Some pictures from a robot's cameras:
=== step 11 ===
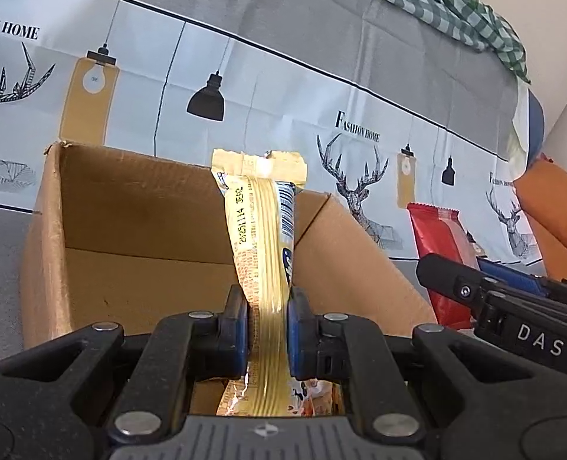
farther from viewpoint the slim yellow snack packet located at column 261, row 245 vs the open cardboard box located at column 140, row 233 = open cardboard box
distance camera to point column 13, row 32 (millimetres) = 403
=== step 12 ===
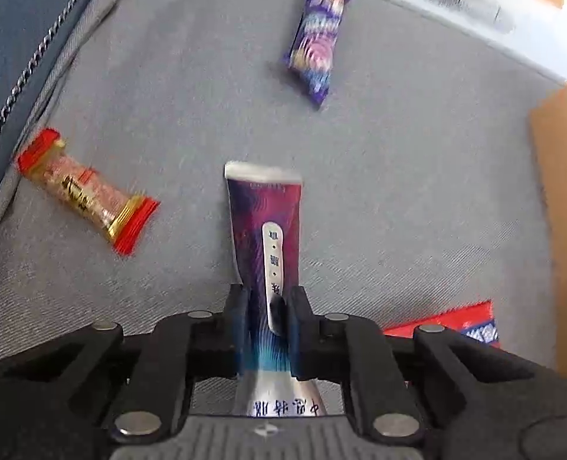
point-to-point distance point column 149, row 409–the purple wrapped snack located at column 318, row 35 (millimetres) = 242
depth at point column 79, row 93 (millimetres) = 216
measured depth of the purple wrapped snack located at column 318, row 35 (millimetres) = 251
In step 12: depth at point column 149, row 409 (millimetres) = 64
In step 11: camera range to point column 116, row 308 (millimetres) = 330
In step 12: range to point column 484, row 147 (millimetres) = 285
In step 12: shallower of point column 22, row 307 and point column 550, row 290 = point column 22, row 307
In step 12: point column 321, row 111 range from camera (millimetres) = 255
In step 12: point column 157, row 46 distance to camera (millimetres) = 244
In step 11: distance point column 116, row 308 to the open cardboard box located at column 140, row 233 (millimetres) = 74
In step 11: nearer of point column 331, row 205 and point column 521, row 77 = point column 331, row 205
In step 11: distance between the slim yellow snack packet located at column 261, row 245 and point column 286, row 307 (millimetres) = 24
